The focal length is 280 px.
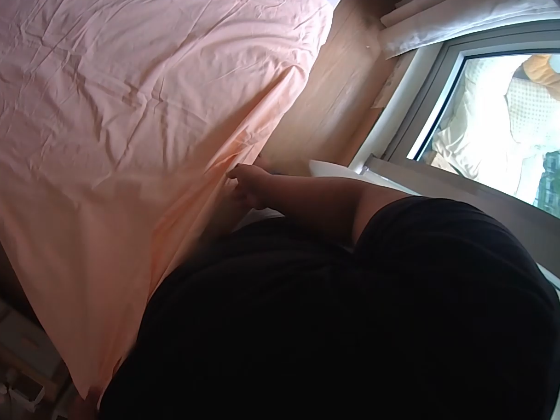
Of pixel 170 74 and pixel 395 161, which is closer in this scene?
pixel 170 74

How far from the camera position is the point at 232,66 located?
0.637 m

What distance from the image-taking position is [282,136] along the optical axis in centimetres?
120.4

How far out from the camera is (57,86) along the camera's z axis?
556 millimetres

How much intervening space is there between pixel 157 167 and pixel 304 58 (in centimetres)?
48.6

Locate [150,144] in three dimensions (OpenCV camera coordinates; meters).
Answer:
(-0.325, -0.171, 0.653)

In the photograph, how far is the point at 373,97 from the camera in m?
1.147

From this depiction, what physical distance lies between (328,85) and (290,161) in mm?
376

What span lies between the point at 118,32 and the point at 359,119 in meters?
0.985

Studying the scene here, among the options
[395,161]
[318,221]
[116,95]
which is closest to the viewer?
[318,221]

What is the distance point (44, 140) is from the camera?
0.587 m

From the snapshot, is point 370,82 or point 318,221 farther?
point 370,82

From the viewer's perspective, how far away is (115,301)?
460mm

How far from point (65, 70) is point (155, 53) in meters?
0.282

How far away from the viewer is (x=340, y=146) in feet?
3.910

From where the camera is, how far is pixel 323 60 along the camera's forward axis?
43.65 inches

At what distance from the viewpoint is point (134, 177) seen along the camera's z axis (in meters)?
0.632

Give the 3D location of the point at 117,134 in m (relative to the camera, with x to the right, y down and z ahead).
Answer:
(-0.416, -0.202, 0.630)

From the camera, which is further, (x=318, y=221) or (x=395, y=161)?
(x=395, y=161)

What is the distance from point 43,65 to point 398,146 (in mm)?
1247

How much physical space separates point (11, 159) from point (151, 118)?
1.684ft

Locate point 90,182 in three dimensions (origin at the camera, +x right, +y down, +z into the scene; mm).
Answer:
(-491, -76, 621)

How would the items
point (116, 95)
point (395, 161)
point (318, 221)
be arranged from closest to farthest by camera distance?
point (318, 221) < point (116, 95) < point (395, 161)
